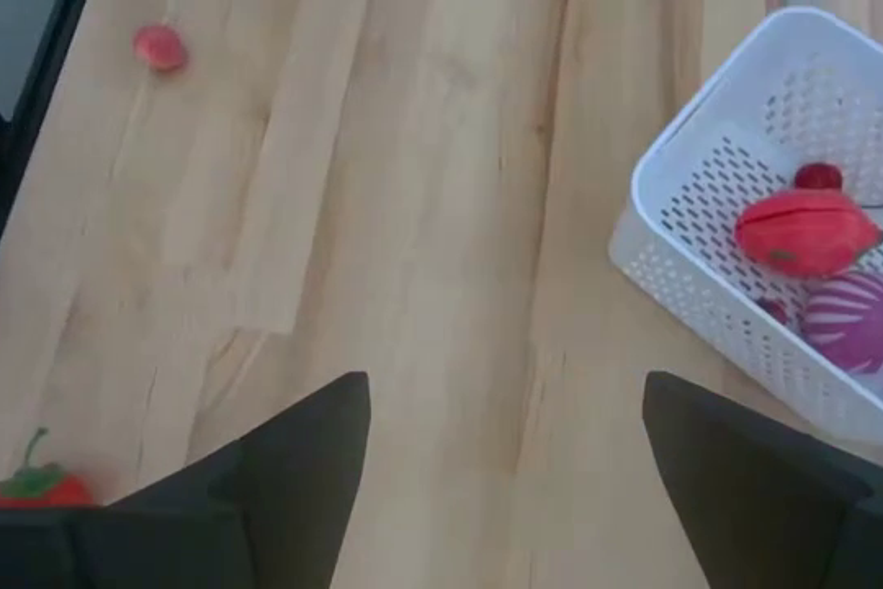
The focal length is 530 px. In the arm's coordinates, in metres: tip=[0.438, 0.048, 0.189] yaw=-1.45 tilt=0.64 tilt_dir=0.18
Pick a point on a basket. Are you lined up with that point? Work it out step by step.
Basket: pixel (813, 97)
Where the gripper would land if lowered straight down: (498, 427)
Error right in the picture ≈ 0.175 m
Error up in the picture ≈ 0.175 m
Picture right, in the arm's axes = (cos(yaw), sin(yaw)) = (cos(-1.45), sin(-1.45)) = (0.121, -0.993)
Picture up, in the arm's axes = (-sin(yaw), cos(yaw)) = (0.993, 0.121)
Move = error right · picture right + error up · picture up = 0.175 · (0.121, -0.993) + 0.175 · (0.993, 0.121) = (0.195, -0.153) m
Goal = tip + move = (0.438, 0.048) + (0.195, -0.153) = (0.633, -0.105) m
Distance to move = √(0.195² + (-0.153)²) = 0.248 m
Lined up (within 0.02 m)? 0.248 ≥ 0.02, so no
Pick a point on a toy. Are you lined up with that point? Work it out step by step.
Toy: pixel (864, 324)
Where the gripper would land if lowered straight down: (498, 427)
Error right in the picture ≈ 0.183 m
Error up in the picture ≈ 0.048 m
Picture right, in the arm's axes = (cos(yaw), sin(yaw)) = (cos(-1.45), sin(-1.45)) = (0.121, -0.993)
Picture up, in the arm's axes = (-sin(yaw), cos(yaw)) = (0.993, 0.121)
Move = error right · picture right + error up · picture up = 0.183 · (0.121, -0.993) + 0.048 · (0.993, 0.121) = (0.070, -0.176) m
Goal = tip + move = (0.438, 0.048) + (0.070, -0.176) = (0.508, -0.128) m
Distance to move = √(0.070² + (-0.176)²) = 0.189 m
Lined up (within 0.02 m)? 0.189 ≥ 0.02, so no
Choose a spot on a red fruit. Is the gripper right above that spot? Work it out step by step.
Red fruit: pixel (820, 174)
Where the gripper would land if lowered straight down: (498, 427)
Error right in the picture ≈ 0.190 m
Error up in the picture ≈ 0.142 m
Picture right, in the arm's axes = (cos(yaw), sin(yaw)) = (cos(-1.45), sin(-1.45)) = (0.121, -0.993)
Picture up, in the arm's axes = (-sin(yaw), cos(yaw)) = (0.993, 0.121)
Move = error right · picture right + error up · picture up = 0.190 · (0.121, -0.993) + 0.142 · (0.993, 0.121) = (0.164, -0.171) m
Goal = tip + move = (0.438, 0.048) + (0.164, -0.171) = (0.602, -0.123) m
Distance to move = √(0.164² + (-0.171)²) = 0.237 m
Lined up (within 0.02 m)? 0.237 ≥ 0.02, so no
